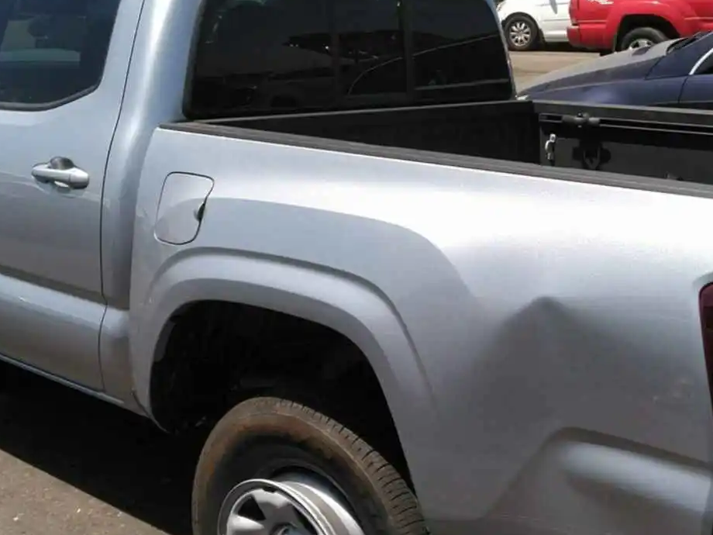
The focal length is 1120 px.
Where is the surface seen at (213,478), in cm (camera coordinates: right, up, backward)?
(-38, -56, -303)

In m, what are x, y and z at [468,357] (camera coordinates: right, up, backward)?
(0.23, -0.19, -2.32)

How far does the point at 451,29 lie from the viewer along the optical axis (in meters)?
4.19

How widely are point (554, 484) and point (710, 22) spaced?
49.1ft

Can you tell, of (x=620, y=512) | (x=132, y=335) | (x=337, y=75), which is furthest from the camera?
(x=337, y=75)

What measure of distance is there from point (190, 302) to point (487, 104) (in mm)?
1645

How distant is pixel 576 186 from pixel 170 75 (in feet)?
4.77

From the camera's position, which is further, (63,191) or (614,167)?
(614,167)

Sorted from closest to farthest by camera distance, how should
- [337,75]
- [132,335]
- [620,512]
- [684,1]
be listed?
[620,512] < [132,335] < [337,75] < [684,1]

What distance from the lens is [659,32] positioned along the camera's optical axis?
662 inches

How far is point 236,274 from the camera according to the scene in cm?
280

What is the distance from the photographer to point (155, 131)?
317cm

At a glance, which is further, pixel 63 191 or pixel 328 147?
pixel 63 191

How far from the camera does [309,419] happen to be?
8.96 ft

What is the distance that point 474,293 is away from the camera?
2298mm

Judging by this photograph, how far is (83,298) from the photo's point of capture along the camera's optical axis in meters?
3.38

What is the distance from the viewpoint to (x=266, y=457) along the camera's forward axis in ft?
9.44

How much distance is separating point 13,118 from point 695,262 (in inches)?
94.2

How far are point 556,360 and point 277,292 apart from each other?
2.53 feet

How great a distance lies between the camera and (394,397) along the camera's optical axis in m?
2.49

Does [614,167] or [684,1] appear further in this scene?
[684,1]

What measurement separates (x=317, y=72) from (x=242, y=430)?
53.5 inches

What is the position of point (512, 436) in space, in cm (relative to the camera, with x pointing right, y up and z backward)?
(32, -35, -232)
